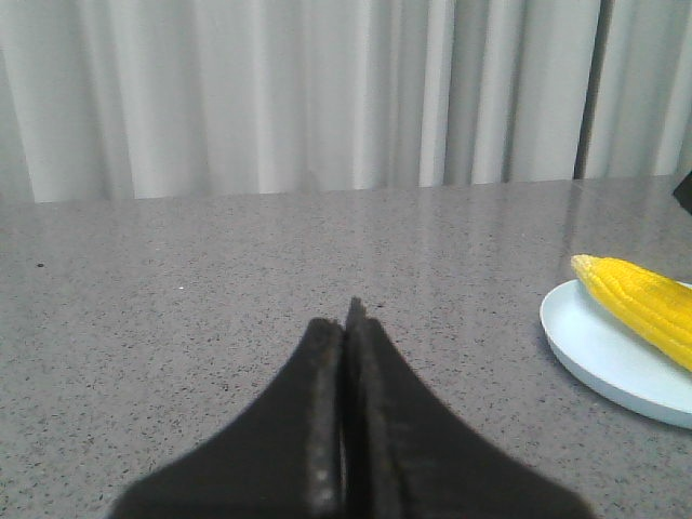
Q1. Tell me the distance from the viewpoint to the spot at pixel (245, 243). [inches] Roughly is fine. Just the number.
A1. 24

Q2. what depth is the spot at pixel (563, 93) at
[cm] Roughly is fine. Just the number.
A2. 78

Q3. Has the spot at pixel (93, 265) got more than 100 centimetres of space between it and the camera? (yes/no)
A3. no

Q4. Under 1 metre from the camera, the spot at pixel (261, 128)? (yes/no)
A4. yes

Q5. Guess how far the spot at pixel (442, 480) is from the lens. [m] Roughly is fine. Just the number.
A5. 0.06

